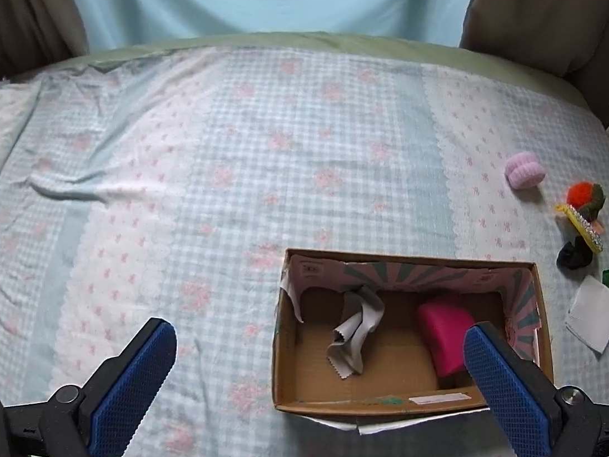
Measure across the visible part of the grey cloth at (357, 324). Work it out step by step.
Real size ≈ 11.9 cm
Endpoints: (341, 377), (369, 287)
Size in pixels = √((369 - 341)² + (377 - 287)²) = 94 px
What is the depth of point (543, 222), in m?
0.52
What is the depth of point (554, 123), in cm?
63.3
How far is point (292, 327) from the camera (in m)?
0.39
